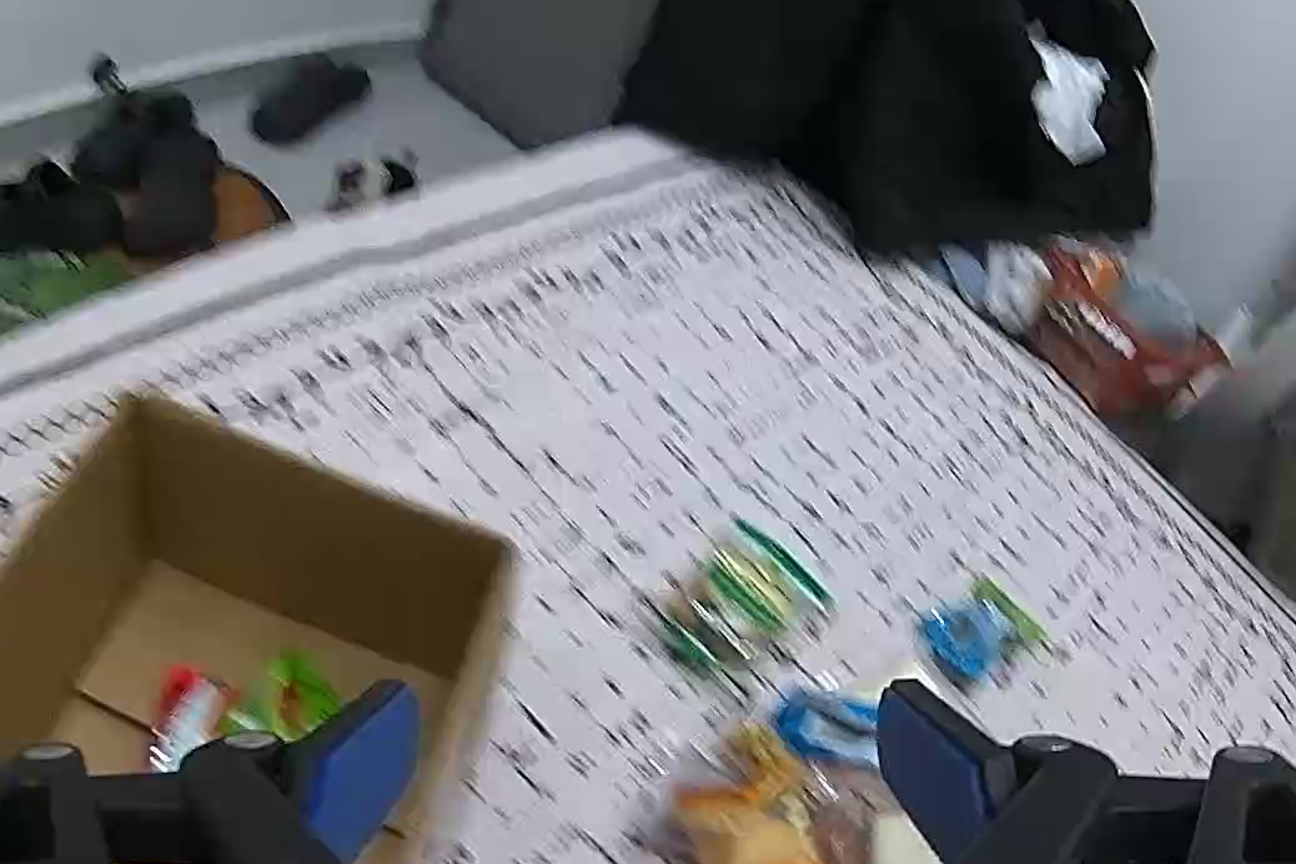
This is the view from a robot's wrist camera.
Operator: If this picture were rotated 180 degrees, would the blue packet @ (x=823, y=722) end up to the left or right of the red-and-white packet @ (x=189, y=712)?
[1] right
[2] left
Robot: [2]
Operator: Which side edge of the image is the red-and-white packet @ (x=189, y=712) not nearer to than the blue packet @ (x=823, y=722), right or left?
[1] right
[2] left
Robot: [1]
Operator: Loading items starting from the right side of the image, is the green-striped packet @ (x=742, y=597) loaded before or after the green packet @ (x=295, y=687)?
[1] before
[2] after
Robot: [1]
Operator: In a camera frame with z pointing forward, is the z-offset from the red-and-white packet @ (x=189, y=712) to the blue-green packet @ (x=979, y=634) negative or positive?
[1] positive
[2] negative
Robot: [1]
